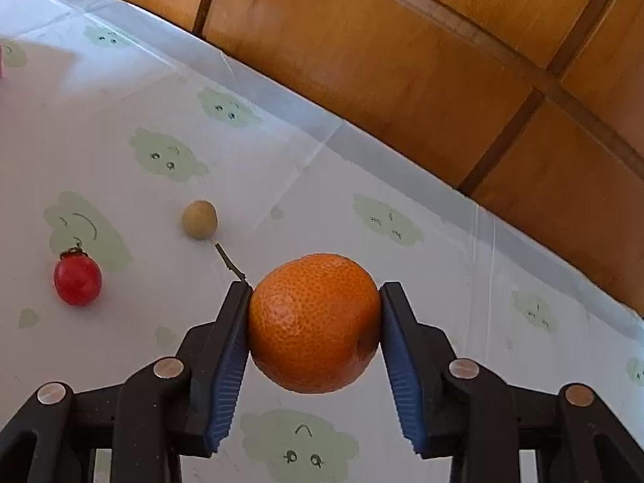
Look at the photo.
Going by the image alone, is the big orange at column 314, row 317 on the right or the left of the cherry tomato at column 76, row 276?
right
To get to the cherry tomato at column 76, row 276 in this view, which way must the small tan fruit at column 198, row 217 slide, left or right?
left
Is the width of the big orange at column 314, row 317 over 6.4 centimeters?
No.
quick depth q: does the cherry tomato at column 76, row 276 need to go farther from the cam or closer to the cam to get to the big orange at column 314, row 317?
closer
